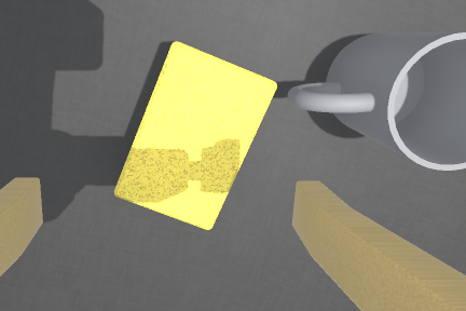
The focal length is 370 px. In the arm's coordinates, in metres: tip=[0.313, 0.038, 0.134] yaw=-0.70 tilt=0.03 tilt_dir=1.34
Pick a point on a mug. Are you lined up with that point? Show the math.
Mug: pixel (433, 98)
Going straight down, the gripper lands at: (171, 145)
Offset right in the picture ≈ 0.165 m
Offset up in the picture ≈ 0.029 m
Picture right, in the arm's axes = (cos(yaw), sin(yaw)) = (cos(-0.70), sin(-0.70)) = (0.765, -0.644)
Picture up, in the arm's axes = (-sin(yaw), cos(yaw)) = (0.644, 0.765)
Move = offset right × picture right + offset up × picture up = 0.165 × (0.765, -0.644) + 0.029 × (0.644, 0.765) = (0.145, -0.084) m
Target = tip + move = (0.313, 0.038) + (0.145, -0.084) = (0.458, -0.046) m
Length of the move = √(0.145² + (-0.084)²) = 0.168 m
Lined up (within 0.02 m)? 0.168 ≥ 0.02, so no
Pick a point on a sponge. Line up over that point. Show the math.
Sponge: pixel (194, 135)
Going straight down, the gripper lands at: (171, 145)
Offset right in the picture ≈ 0.014 m
Offset up in the picture ≈ 0.007 m
Picture right, in the arm's axes = (cos(yaw), sin(yaw)) = (cos(-0.70), sin(-0.70)) = (0.765, -0.644)
Picture up, in the arm's axes = (-sin(yaw), cos(yaw)) = (0.644, 0.765)
Move = offset right × picture right + offset up × picture up = 0.014 × (0.765, -0.644) + 0.007 × (0.644, 0.765) = (0.015, -0.004) m
Target = tip + move = (0.313, 0.038) + (0.015, -0.004) = (0.328, 0.034) m
Length of the move = √(0.015² + (-0.004)²) = 0.016 m
Lined up already (within 0.02 m)? 0.016 < 0.02, so yes
